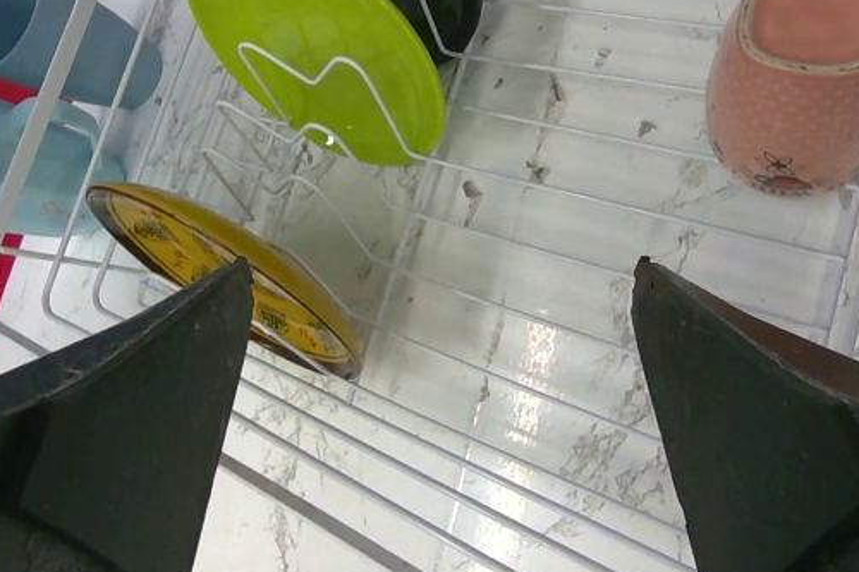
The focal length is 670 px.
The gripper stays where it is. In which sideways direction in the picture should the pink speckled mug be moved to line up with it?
left
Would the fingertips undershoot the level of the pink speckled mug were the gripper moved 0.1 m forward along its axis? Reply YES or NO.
NO
